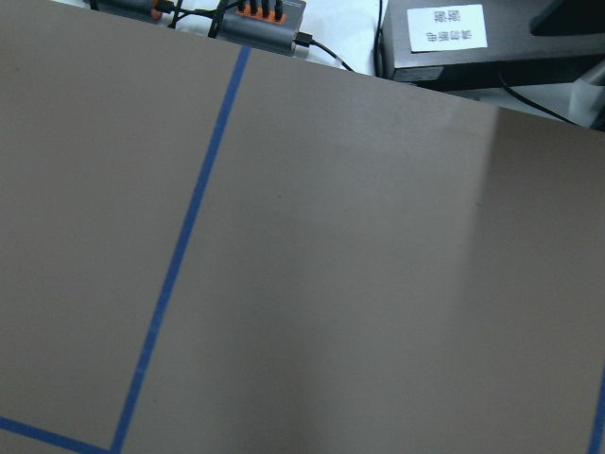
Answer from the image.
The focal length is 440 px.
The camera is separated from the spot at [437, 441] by 14.9in.
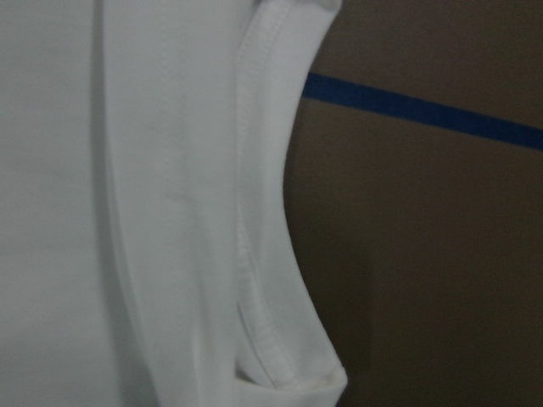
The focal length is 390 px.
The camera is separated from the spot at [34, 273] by 5.0in.
